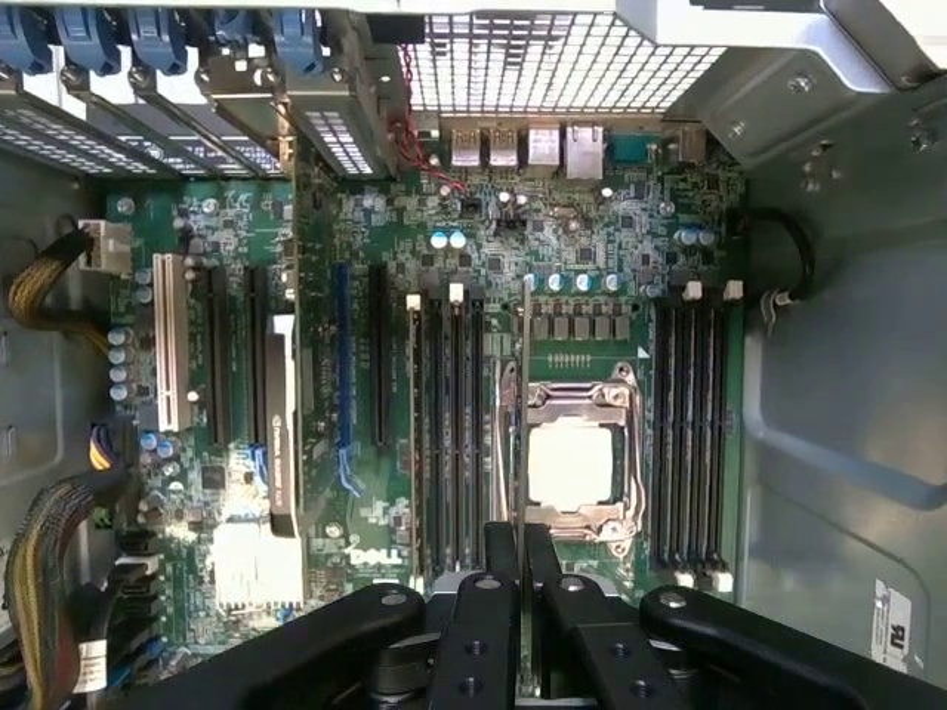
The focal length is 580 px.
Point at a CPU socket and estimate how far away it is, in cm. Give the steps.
Position in the image: (583, 469)
Edges: (584, 383), (584, 540)
Size in the image = 540 - 383 = 157 px
True size ≈ 8.1 cm
Depth = focal length · true size / size in the image = 580 · 8.1 / 157 = 29.9 cm
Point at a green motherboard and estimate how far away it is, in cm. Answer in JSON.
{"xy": [400, 292], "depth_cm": 29.4}
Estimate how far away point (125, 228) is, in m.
0.283
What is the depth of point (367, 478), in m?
0.300
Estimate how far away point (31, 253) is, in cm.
24.8
